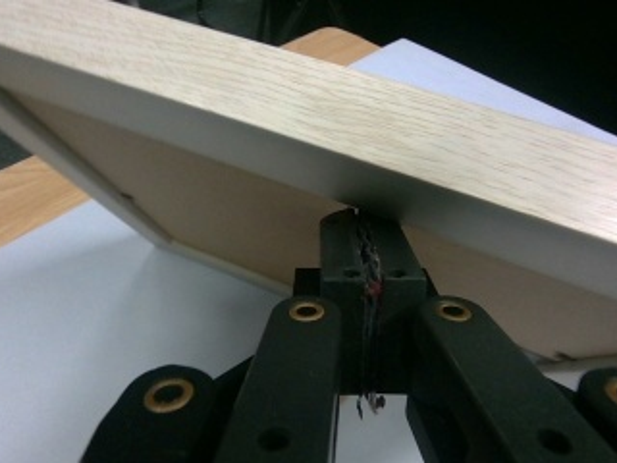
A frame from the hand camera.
1. So how far away from us is the surface at (x=396, y=355) in this picture?
[A] 232 mm [B] 82 mm [C] 116 mm [D] 164 mm
[B]
2. Is the surface at (x=87, y=97) more distant from the camera than 80 mm?
[A] Yes [B] No
[A]
3. how far between the surface at (x=411, y=120) and the surface at (x=367, y=294)
[A] 18 mm [B] 8 mm [C] 37 mm [D] 4 mm
[C]
4. So how far away from us is the surface at (x=367, y=294) in this picture?
[A] 316 mm [B] 80 mm [C] 159 mm [D] 626 mm
[B]
